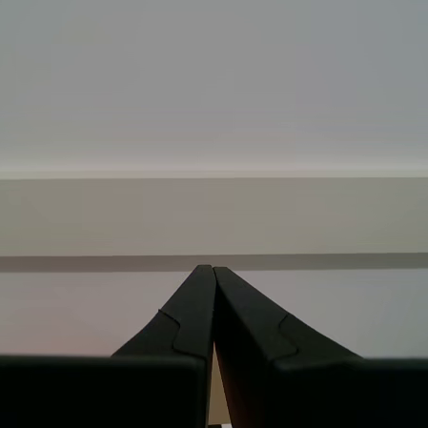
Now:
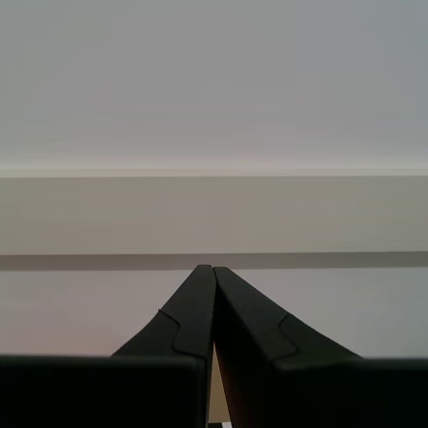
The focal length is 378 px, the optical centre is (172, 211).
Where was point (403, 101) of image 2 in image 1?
out of view
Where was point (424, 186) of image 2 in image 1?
out of view
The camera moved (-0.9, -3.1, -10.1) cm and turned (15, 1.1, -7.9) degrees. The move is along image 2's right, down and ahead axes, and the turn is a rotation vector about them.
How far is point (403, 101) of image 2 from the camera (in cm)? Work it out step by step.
Match in image 1: out of view, so can't triangulate
Estimated depth ≈ 30.9 cm
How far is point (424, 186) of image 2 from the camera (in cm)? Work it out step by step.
Match in image 1: out of view, so can't triangulate
Estimated depth ≈ 34.0 cm
